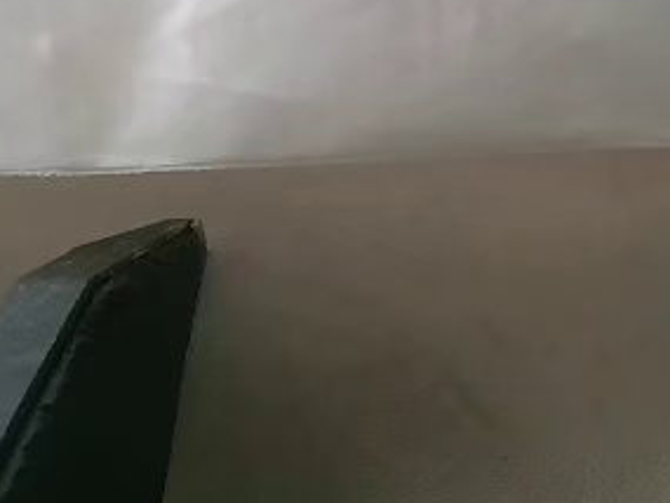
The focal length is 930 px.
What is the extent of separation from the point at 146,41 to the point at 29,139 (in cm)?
1.4

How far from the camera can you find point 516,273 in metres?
0.100

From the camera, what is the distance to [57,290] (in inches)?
3.01

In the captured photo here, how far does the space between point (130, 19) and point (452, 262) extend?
41mm

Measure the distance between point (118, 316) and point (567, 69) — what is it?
45mm

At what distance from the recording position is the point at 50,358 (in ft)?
0.229

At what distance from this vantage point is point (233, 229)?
0.318ft

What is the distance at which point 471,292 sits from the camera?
10.0 cm

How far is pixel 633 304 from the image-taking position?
3.92 inches

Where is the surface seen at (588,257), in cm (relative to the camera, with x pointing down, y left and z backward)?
(0.1, -2.8, -9.9)

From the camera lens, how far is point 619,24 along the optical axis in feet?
0.278

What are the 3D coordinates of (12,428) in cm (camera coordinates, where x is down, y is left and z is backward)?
(1.2, 2.1, -6.5)

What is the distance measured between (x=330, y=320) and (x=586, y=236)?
2.9 cm

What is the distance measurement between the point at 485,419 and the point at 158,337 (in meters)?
0.034

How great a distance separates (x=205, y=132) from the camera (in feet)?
0.299

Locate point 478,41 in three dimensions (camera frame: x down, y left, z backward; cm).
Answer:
(-2.0, -1.3, -8.4)

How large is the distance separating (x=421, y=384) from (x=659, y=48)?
4.1 centimetres

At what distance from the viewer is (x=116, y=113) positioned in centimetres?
9.0
